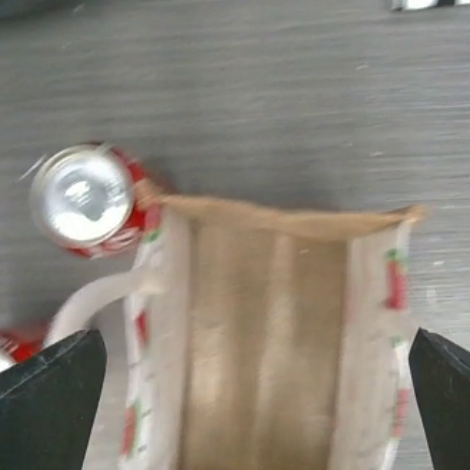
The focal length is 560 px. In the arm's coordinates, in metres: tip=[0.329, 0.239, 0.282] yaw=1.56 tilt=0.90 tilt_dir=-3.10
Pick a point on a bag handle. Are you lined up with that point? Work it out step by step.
Bag handle: at (97, 293)
Going straight down, the gripper lands at: (285, 312)
Offset right in the image ≈ -0.065 m
Offset up in the image ≈ 0.014 m
Image right, in the arm's axes = (cos(yaw), sin(yaw)) = (cos(1.56), sin(1.56)) = (0.011, 1.000)
Image up, in the arm's axes = (-sin(yaw), cos(yaw)) = (-1.000, 0.011)
Move = offset right × image right + offset up × image up = -0.065 × (0.011, 1.000) + 0.014 × (-1.000, 0.011) = (-0.015, -0.065) m
New position = tip + move = (0.329, 0.239) + (-0.015, -0.065) = (0.314, 0.174) m
Distance to move = √((-0.015)² + (-0.065)²) = 0.067 m
Lined up (within 0.02 m)? 0.067 ≥ 0.02, so no
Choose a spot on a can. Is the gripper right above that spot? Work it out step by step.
Can: at (86, 207)
Going straight down, the gripper lands at: (285, 312)
Offset right in the image ≈ -0.105 m
Offset up in the image ≈ 0.061 m
Image right, in the arm's axes = (cos(yaw), sin(yaw)) = (cos(1.56), sin(1.56)) = (0.011, 1.000)
Image up, in the arm's axes = (-sin(yaw), cos(yaw)) = (-1.000, 0.011)
Move = offset right × image right + offset up × image up = -0.105 × (0.011, 1.000) + 0.061 × (-1.000, 0.011) = (-0.062, -0.104) m
New position = tip + move = (0.329, 0.239) + (-0.062, -0.104) = (0.267, 0.135) m
Distance to move = √((-0.062)² + (-0.104)²) = 0.121 m
Lined up (within 0.02 m)? 0.121 ≥ 0.02, so no
